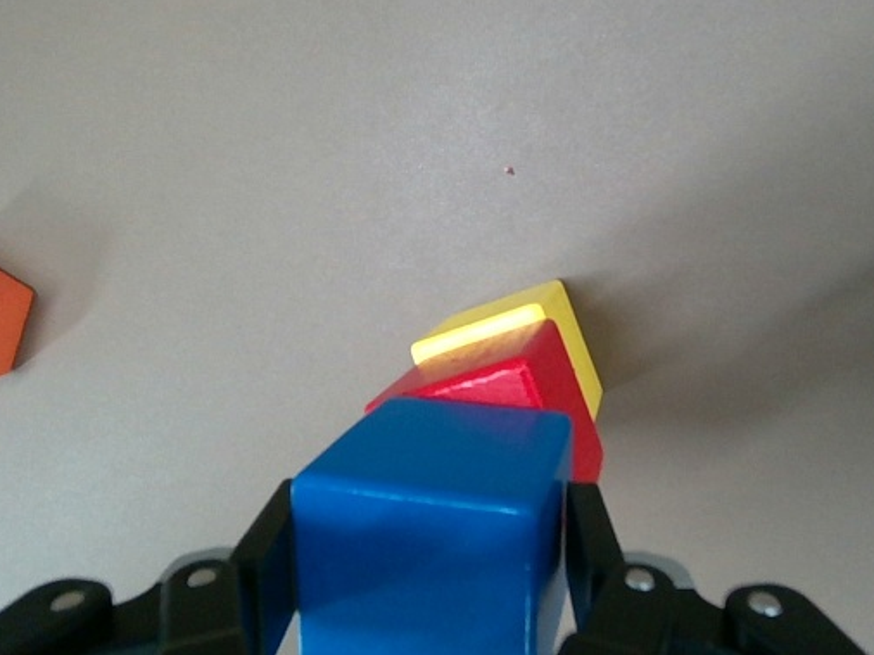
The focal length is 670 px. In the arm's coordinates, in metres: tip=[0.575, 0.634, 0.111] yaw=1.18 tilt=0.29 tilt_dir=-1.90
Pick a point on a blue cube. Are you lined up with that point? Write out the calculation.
Blue cube: at (424, 545)
Going straight down, the gripper lands at: (445, 515)
Offset right in the picture ≈ 0.008 m (as if seen from straight overhead; perspective puts the point's pixel left of the landing spot)
Offset up in the picture ≈ 0.013 m (as if seen from straight overhead; perspective puts the point's pixel below the landing spot)
Picture right, in the arm's axes = (cos(yaw), sin(yaw)) = (cos(1.18), sin(1.18)) = (0.381, 0.925)
Picture up, in the arm's axes = (-sin(yaw), cos(yaw)) = (-0.925, 0.381)
Move = offset right × picture right + offset up × picture up = 0.008 × (0.381, 0.925) + 0.013 × (-0.925, 0.381) = (-0.009, 0.012) m
Target = tip + move = (0.575, 0.634) + (-0.009, 0.012) = (0.566, 0.646) m
Distance to move = √((-0.009)² + 0.012²) = 0.015 m
Lined up (within 0.02 m)? 0.015 < 0.02, so yes
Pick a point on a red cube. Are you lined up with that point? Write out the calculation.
Red cube: at (512, 384)
Going straight down, the gripper lands at: (445, 515)
Offset right in the picture ≈ 0.012 m
Offset up in the picture ≈ 0.029 m
Picture right, in the arm's axes = (cos(yaw), sin(yaw)) = (cos(1.18), sin(1.18)) = (0.381, 0.925)
Picture up, in the arm's axes = (-sin(yaw), cos(yaw)) = (-0.925, 0.381)
Move = offset right × picture right + offset up × picture up = 0.012 × (0.381, 0.925) + 0.029 × (-0.925, 0.381) = (-0.022, 0.022) m
Target = tip + move = (0.575, 0.634) + (-0.022, 0.022) = (0.553, 0.656) m
Distance to move = √((-0.022)² + 0.022²) = 0.031 m
Lined up (within 0.02 m)? 0.031 ≥ 0.02, so no
